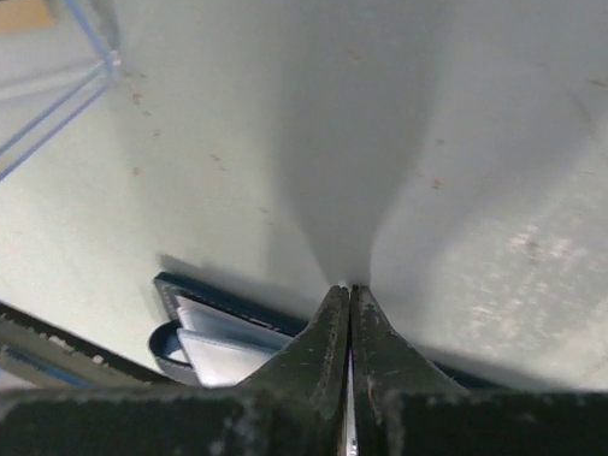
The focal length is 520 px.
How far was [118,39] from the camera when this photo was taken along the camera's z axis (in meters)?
0.118

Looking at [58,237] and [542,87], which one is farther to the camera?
[58,237]

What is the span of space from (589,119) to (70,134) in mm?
134

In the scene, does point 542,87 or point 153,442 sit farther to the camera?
point 542,87

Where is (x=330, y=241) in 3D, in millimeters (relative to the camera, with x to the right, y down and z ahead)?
(7, 4, 137)

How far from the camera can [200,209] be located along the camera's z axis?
0.152m

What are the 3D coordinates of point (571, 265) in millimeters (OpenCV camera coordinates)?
(58, 8, 106)

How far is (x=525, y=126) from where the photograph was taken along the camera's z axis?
0.089 m

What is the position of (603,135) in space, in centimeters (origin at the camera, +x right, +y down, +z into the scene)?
(5.1, -1.6, 8.3)

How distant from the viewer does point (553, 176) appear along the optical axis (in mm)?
93

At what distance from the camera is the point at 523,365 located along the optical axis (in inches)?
5.47

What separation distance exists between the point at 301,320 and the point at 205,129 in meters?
0.075

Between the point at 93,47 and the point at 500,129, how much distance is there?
9.2cm

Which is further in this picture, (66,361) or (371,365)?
(66,361)

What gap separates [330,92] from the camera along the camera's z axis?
102mm

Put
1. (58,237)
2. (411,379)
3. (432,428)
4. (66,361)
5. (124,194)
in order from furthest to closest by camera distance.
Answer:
(66,361) → (58,237) → (124,194) → (411,379) → (432,428)

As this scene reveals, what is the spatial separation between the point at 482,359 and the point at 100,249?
141 mm

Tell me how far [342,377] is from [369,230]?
5.0 cm

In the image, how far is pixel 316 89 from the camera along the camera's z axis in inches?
4.08

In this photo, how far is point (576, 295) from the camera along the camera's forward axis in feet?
0.367

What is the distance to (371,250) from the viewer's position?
13.2 cm

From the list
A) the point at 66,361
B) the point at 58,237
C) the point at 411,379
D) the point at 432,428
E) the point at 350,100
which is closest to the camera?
the point at 432,428

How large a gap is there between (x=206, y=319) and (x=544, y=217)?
122 mm
